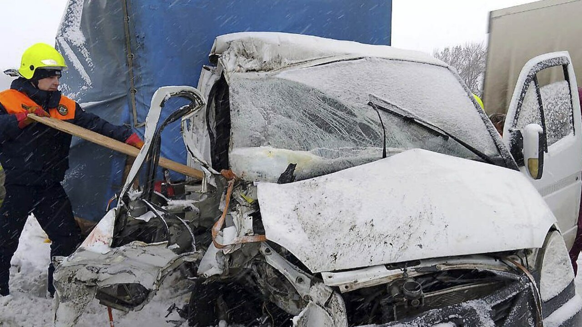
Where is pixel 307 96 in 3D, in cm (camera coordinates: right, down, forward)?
(10, -41, 271)

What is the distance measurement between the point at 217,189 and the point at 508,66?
176 inches

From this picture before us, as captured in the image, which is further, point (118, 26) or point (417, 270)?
point (118, 26)

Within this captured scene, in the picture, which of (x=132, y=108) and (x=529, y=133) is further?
(x=132, y=108)

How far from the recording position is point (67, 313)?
7.96ft

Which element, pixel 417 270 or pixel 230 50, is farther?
pixel 230 50

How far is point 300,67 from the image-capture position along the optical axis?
9.25ft

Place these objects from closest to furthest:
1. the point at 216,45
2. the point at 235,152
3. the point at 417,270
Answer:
the point at 417,270 → the point at 235,152 → the point at 216,45

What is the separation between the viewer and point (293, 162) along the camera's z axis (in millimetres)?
2436

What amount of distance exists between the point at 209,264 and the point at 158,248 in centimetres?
29

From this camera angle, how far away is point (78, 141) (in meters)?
4.71

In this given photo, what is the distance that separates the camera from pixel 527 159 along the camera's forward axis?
2867mm

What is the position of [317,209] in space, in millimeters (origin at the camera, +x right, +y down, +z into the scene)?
(123, 214, 2062)

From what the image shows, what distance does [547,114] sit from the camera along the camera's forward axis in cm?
329

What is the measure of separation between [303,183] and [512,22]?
4.66m

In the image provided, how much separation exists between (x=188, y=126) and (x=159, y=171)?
1.15 meters

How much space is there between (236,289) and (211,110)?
134 centimetres

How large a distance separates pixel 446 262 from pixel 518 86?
169 centimetres

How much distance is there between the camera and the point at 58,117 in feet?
12.7

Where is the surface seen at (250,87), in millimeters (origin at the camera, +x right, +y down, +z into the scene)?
(-248, -464, 2709)

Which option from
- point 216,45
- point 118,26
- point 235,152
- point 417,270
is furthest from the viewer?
point 118,26

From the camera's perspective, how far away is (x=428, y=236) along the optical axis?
6.31ft

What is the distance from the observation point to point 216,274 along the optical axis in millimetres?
2490
